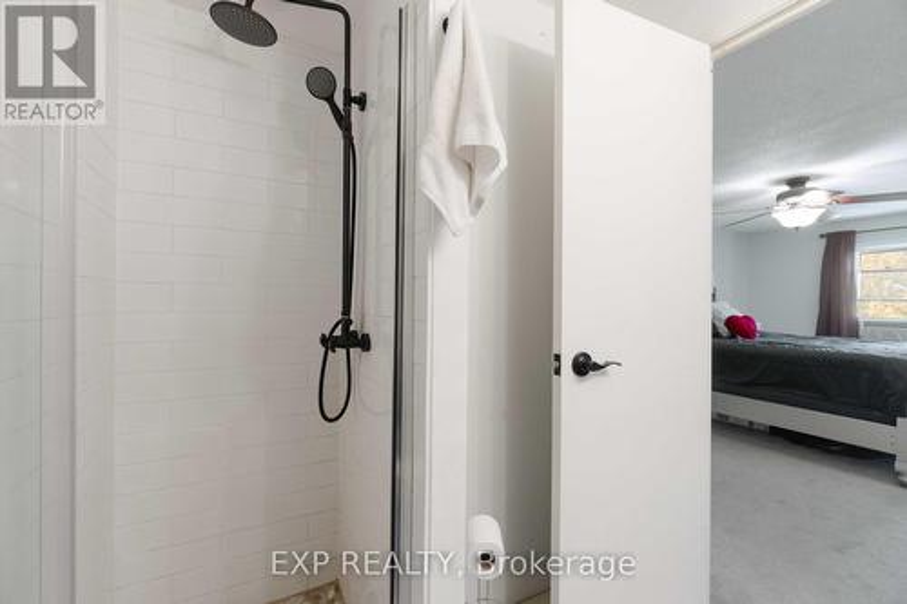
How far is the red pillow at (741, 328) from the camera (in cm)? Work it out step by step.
Edges: (724, 325), (757, 325)
Real size ≈ 32.0 cm
Size in pixels = 757 − 724 = 33 px
Focal length ≈ 390 px
Depth = focal length × real size / size in pixels = 390 × 32.0 / 33 = 378.2 cm
